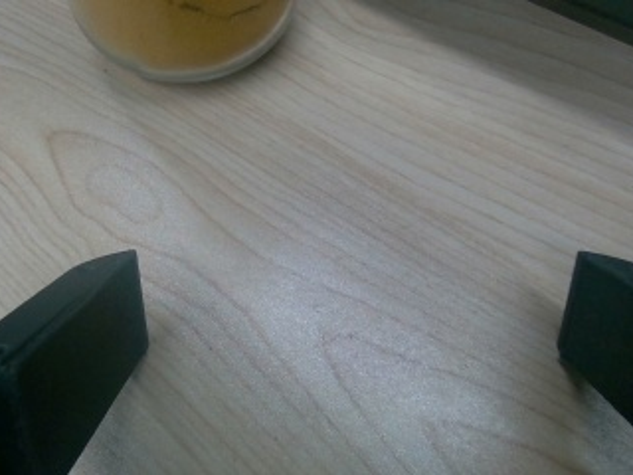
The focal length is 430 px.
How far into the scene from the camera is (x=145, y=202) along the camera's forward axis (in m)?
0.11

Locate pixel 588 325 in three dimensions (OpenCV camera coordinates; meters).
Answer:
(0.049, 0.016, 0.077)

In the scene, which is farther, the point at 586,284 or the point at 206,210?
the point at 206,210

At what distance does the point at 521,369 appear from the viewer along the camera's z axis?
90mm

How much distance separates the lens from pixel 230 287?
9.8 centimetres

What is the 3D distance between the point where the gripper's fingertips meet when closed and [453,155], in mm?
42

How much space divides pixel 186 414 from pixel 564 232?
9.6 centimetres

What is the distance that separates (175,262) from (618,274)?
89 millimetres

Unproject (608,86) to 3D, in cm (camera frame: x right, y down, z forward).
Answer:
(8.6, -4.4, 12.6)

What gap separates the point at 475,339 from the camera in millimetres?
93

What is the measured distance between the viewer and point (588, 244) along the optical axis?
4.05 inches

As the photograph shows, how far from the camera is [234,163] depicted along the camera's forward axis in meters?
0.11

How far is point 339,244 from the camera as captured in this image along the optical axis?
0.338ft

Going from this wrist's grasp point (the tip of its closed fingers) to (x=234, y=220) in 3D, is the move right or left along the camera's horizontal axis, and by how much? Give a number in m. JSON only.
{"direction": "left", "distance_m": 0.028}

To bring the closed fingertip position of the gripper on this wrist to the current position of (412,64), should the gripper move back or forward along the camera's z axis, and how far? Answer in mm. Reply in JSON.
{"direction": "forward", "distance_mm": 18}

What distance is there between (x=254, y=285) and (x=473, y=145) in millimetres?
70

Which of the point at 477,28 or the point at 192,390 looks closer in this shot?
the point at 192,390

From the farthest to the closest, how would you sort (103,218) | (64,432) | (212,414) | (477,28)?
(477,28) → (103,218) → (212,414) → (64,432)

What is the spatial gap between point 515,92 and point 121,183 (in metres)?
0.11

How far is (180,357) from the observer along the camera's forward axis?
9.1cm

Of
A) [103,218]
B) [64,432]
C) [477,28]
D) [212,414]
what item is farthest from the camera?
[477,28]

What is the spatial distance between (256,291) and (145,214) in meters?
0.04

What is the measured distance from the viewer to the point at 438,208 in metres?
0.11

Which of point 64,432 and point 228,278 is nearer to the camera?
point 64,432

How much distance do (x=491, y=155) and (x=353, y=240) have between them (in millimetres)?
46

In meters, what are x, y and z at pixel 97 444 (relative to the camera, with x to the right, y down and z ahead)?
(-0.043, 0.041, 0.083)

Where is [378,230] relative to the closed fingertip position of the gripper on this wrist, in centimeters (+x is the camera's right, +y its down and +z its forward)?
(0.7, -1.0, -0.8)
